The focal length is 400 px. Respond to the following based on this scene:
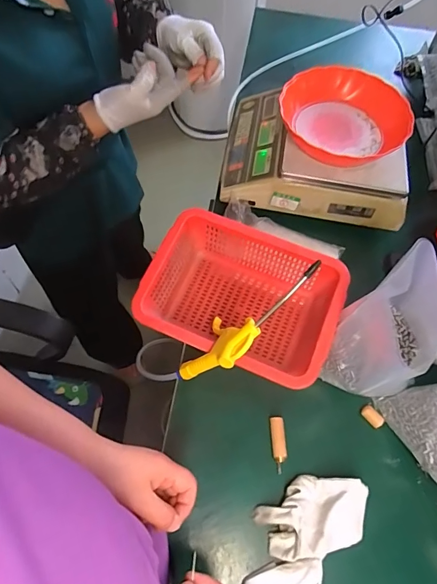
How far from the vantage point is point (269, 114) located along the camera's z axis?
745 mm

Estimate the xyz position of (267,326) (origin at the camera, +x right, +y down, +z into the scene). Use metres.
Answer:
(0.076, 0.054, 0.614)

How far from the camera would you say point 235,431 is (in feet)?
1.847

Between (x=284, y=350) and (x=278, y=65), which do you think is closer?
(x=284, y=350)

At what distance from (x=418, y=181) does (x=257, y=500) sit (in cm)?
68.6

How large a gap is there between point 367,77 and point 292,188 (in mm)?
240

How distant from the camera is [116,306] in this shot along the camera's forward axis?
1239 mm

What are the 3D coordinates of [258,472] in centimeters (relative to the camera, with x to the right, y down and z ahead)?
(5.3, 24.0, 52.9)

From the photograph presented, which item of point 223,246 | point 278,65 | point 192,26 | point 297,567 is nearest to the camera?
point 297,567

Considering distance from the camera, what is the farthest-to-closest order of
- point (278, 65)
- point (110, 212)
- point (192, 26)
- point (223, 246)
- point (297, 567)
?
1. point (278, 65)
2. point (110, 212)
3. point (223, 246)
4. point (192, 26)
5. point (297, 567)

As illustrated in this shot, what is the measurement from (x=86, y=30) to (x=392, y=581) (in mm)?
810

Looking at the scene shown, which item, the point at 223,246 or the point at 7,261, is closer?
the point at 223,246

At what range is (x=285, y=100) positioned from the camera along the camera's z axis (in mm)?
651

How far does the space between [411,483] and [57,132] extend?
67.9cm

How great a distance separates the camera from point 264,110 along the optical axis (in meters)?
0.755

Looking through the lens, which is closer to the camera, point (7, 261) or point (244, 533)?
point (244, 533)

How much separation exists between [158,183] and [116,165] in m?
1.274

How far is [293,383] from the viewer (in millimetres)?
505

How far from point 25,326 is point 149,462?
0.453 m

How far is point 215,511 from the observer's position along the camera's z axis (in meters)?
0.512

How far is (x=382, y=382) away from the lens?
19.06 inches

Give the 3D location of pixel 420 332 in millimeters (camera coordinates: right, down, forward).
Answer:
(262, 52, 516)

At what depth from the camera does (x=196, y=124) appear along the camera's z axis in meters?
1.814
